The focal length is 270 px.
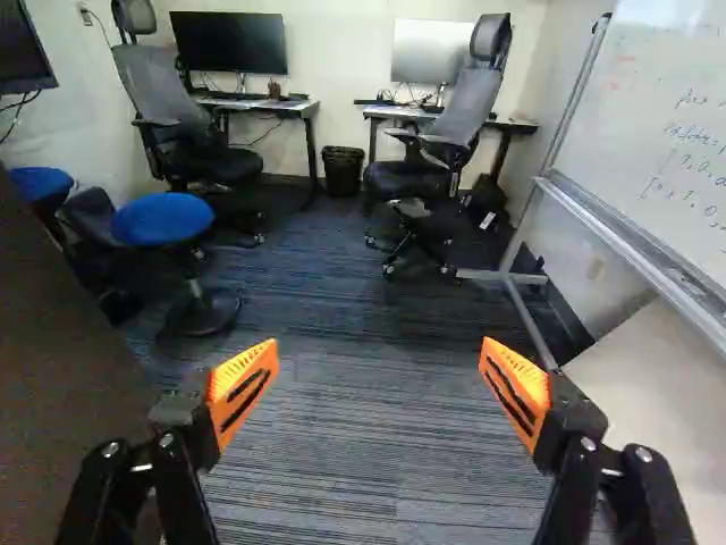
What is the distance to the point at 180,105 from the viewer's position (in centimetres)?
155.4

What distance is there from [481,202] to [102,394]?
247.1cm

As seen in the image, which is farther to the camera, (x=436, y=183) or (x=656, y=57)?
(x=436, y=183)

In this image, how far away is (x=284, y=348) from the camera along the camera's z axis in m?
1.230

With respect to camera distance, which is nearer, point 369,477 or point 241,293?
point 369,477

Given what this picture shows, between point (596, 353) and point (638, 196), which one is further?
point (596, 353)

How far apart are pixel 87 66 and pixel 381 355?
7.897 ft

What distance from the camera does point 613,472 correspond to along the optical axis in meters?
0.098

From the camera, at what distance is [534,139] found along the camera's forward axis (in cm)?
192.2

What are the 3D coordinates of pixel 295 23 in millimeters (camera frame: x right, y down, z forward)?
(-582, -1963, 2003)

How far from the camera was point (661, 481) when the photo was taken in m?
0.087

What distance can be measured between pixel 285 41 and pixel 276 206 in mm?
1186

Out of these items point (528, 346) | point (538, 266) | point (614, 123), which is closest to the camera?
point (614, 123)

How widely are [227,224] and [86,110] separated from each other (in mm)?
995

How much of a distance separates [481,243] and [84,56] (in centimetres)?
278.9

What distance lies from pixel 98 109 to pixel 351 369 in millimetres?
2255

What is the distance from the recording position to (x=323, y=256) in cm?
181.3

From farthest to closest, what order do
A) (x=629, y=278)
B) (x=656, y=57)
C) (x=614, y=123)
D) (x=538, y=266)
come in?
(x=538, y=266) > (x=629, y=278) > (x=614, y=123) > (x=656, y=57)

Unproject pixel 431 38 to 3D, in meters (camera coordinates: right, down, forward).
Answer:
(0.421, -1.755, 1.904)

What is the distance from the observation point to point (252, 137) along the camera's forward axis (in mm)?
2557

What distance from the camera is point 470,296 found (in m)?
1.559

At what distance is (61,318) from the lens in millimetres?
499

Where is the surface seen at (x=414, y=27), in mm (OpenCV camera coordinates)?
(295, -1805, 1878)
